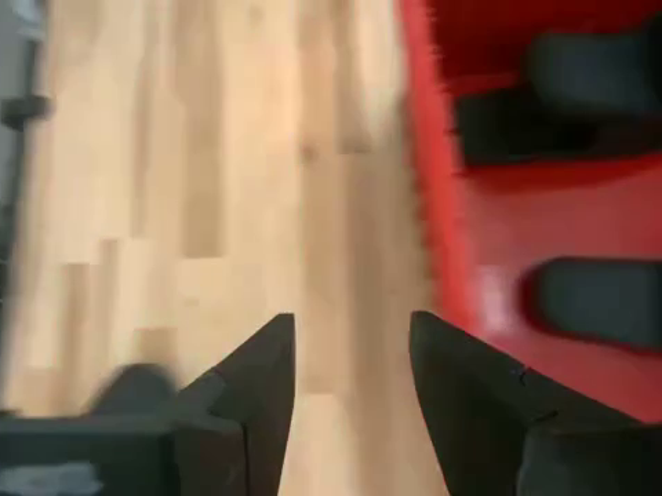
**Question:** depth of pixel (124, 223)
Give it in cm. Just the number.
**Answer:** 49.4

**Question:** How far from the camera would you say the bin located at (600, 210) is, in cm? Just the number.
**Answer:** 48.3

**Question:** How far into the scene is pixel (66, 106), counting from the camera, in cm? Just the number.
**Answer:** 52.8

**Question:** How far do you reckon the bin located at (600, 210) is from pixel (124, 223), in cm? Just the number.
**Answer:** 51.9

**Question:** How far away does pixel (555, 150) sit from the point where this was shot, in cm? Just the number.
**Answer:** 46.7

